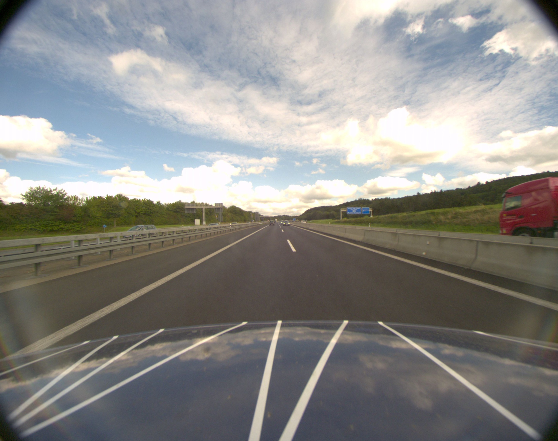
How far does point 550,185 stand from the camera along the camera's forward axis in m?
10.3

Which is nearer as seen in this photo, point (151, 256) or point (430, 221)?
point (151, 256)

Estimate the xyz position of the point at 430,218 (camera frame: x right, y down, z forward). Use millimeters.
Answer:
(25063, -638, 32682)

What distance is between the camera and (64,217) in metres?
50.6

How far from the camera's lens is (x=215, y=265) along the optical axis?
7.61 meters

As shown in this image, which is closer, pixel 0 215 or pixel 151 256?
pixel 151 256

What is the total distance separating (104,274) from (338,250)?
9.67 m

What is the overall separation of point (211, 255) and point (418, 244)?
9237mm

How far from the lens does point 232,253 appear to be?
10260 millimetres

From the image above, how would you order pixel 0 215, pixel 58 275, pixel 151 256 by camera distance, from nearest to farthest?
pixel 58 275
pixel 151 256
pixel 0 215

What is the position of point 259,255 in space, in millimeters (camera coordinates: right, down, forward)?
(-982, 1575, 9498)

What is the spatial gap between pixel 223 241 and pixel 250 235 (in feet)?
17.6

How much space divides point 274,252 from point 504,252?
7929 mm

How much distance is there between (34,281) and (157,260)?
3.52 metres

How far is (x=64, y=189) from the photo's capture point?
51994mm

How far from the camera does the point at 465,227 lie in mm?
25385

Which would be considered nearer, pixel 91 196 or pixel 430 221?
pixel 430 221

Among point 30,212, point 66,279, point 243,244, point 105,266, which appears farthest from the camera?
point 30,212

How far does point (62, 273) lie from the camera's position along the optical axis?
711 cm

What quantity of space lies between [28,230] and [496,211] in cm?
8662

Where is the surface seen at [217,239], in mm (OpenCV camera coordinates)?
(-5945, 1584, 18568)

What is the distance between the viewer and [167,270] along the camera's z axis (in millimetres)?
7026

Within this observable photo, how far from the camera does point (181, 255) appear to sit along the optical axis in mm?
10003
